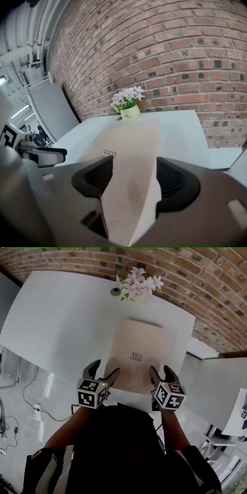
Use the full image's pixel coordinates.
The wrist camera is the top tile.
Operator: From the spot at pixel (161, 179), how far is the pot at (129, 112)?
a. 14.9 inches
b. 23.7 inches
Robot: a. 14.9 inches
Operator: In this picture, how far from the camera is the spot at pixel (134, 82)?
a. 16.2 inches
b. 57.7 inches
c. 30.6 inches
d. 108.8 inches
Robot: a. 16.2 inches
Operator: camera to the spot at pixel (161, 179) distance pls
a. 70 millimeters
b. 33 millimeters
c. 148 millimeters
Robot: a. 70 millimeters
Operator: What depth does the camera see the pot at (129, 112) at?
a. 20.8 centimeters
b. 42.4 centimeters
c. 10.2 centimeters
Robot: b. 42.4 centimeters
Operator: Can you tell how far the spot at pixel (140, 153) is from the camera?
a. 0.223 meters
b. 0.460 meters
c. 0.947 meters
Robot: a. 0.223 meters
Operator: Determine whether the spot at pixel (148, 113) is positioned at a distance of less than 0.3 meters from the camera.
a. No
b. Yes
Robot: a. No
